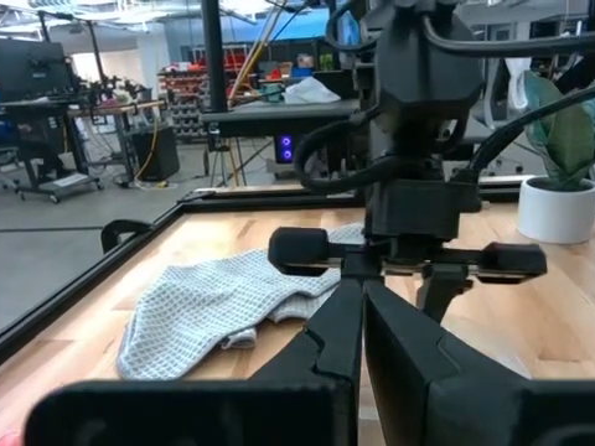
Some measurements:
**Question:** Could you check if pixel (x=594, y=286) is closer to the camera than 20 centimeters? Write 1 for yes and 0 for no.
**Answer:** 0

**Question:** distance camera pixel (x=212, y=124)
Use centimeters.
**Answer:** Approximately 115.4 centimeters

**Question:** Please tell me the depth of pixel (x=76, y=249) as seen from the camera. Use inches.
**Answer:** Approximately 106.8 inches

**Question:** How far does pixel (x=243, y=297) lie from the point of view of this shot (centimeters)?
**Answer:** Approximately 45.1 centimeters

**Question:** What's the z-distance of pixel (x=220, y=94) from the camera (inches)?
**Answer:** Approximately 44.2 inches

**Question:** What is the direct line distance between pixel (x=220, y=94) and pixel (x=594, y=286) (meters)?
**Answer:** Approximately 0.981 meters

